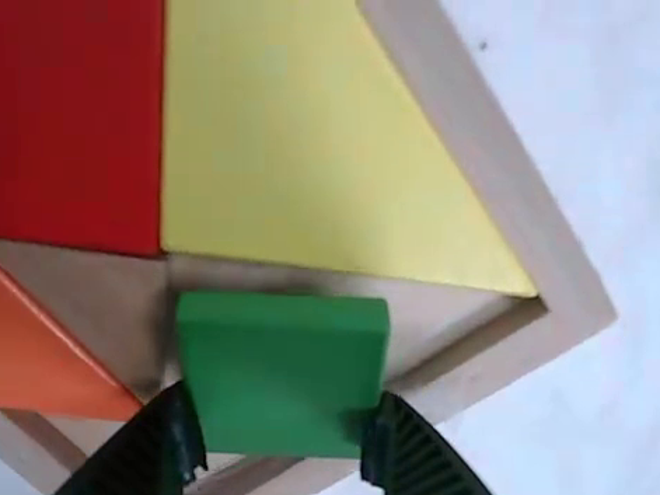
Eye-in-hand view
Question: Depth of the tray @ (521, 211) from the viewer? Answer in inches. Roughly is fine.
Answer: 5 in

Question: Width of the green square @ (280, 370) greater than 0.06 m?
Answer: no

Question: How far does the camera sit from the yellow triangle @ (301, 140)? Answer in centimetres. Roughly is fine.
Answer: 11 cm

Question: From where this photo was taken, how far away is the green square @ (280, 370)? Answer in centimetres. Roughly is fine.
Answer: 12 cm

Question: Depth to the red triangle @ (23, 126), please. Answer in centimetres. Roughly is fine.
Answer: 11 cm

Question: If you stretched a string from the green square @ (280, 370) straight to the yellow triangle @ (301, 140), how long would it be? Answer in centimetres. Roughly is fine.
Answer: 4 cm

